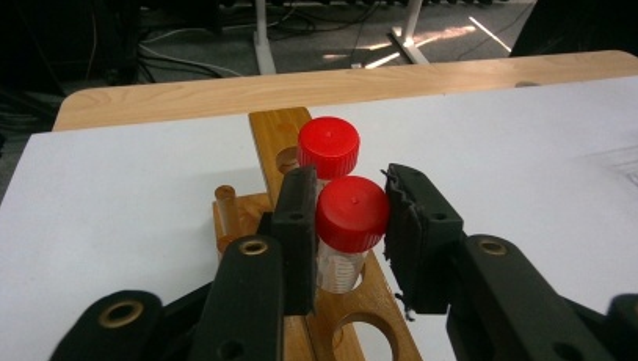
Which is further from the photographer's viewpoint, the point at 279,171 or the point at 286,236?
the point at 279,171

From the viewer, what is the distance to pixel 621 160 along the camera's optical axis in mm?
326

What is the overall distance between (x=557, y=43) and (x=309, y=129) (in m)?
1.605

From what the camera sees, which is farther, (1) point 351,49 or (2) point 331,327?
(1) point 351,49

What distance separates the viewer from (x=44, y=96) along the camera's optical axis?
1.160 meters

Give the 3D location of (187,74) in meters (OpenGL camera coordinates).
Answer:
(-0.569, 0.458, -1.474)

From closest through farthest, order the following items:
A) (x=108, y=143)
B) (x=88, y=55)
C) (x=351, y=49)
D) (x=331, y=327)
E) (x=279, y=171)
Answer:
1. (x=331, y=327)
2. (x=279, y=171)
3. (x=108, y=143)
4. (x=88, y=55)
5. (x=351, y=49)

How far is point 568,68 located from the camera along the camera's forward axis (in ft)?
1.604

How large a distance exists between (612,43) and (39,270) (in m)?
1.640

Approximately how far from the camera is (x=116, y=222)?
0.237 m

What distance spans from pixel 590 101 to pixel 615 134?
0.192 feet

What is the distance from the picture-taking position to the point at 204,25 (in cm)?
149.5

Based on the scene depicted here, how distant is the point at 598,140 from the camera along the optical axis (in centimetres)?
34.5

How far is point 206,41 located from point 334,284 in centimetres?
180.4

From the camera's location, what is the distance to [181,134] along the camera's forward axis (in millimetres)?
303

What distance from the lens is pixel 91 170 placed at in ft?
0.876

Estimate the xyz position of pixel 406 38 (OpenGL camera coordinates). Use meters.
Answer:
(0.446, 0.720, -1.726)

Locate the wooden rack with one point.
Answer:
[356, 324]
